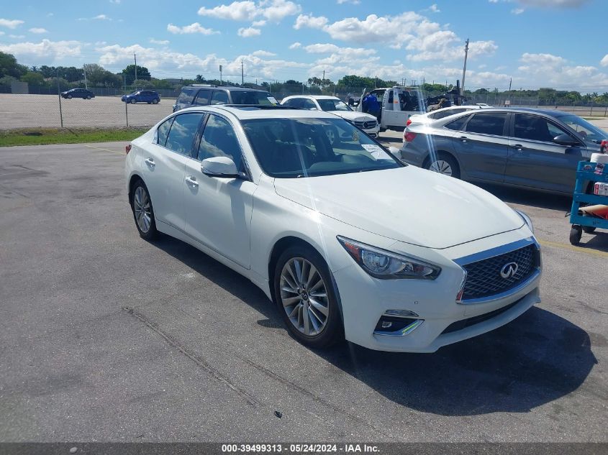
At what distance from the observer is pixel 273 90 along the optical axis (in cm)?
4041

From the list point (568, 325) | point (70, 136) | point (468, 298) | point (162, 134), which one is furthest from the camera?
point (70, 136)

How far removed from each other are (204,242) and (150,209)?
4.94 ft

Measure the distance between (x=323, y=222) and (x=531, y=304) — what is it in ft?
5.52

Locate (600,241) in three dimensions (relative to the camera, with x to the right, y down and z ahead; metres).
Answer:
(3.80, 0.18, 6.82)

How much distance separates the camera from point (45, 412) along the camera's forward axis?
3146 mm

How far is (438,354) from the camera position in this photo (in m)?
3.89

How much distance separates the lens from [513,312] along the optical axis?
12.4 feet

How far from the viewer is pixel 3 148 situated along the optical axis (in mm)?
16156

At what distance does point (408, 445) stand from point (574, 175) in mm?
6918

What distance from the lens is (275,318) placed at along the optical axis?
446 centimetres

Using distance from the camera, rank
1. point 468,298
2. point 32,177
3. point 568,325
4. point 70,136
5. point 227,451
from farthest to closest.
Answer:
point 70,136 → point 32,177 → point 568,325 → point 468,298 → point 227,451

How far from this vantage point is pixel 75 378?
351 centimetres

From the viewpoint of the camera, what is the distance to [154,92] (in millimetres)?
53125

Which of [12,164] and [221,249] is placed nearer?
[221,249]

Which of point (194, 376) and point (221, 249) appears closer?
point (194, 376)

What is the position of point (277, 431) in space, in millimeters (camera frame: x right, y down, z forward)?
(-150, 1148, 2990)

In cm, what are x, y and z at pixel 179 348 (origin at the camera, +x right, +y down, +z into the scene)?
(-92, 89, 393)

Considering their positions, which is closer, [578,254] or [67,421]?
[67,421]

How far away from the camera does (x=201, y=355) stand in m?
3.82

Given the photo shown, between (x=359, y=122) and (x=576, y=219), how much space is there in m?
11.9

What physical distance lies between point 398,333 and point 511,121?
703cm

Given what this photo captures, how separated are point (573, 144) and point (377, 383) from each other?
6.65m
